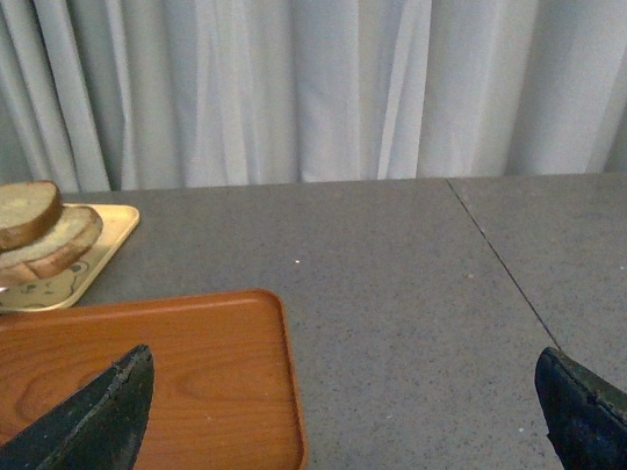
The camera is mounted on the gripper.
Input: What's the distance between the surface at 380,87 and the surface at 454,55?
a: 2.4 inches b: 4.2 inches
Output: b
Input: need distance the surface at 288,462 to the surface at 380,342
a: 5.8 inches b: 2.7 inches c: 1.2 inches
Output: a
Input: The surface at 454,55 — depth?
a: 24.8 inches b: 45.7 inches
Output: a
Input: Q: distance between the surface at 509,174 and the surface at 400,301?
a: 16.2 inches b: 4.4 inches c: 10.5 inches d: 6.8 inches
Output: a
